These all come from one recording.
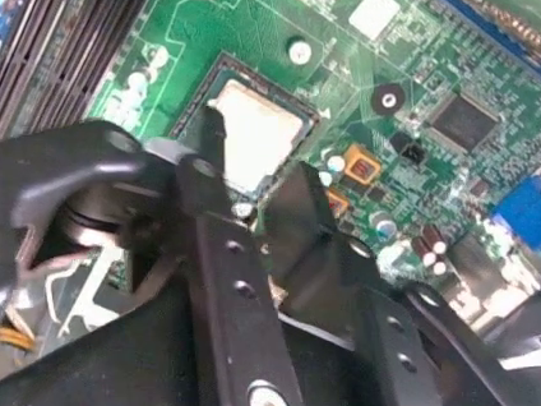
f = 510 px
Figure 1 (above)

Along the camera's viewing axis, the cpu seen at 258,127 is 17.6 cm out.
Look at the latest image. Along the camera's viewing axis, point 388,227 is 21.1 cm out.
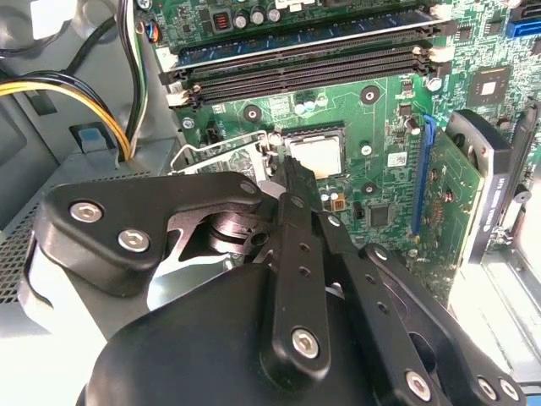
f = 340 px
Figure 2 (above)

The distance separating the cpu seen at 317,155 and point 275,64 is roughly 6.6 cm.
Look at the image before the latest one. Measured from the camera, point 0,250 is 6.9 cm away.
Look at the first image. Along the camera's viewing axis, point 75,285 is 18.9 cm out.
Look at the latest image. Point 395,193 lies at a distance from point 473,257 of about 7.6 cm.
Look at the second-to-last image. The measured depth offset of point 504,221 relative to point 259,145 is 2.9 cm.
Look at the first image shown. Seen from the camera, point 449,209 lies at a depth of 21.2 cm.
